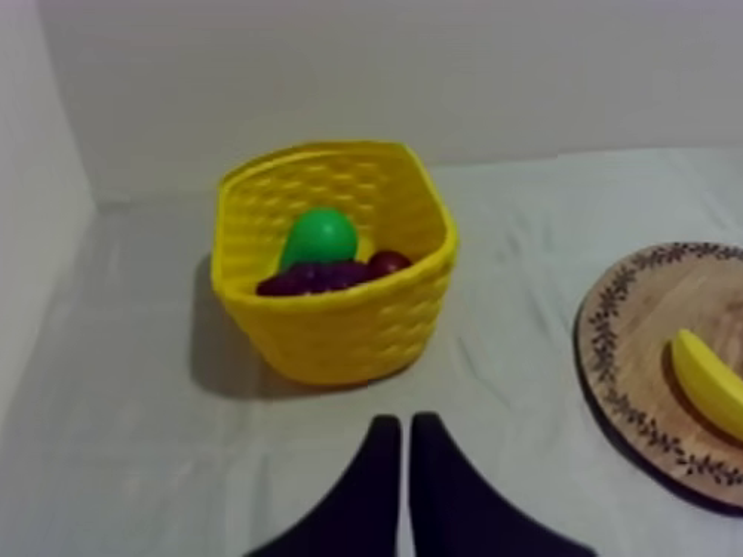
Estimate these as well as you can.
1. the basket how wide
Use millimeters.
186mm.
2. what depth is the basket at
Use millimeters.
413mm.
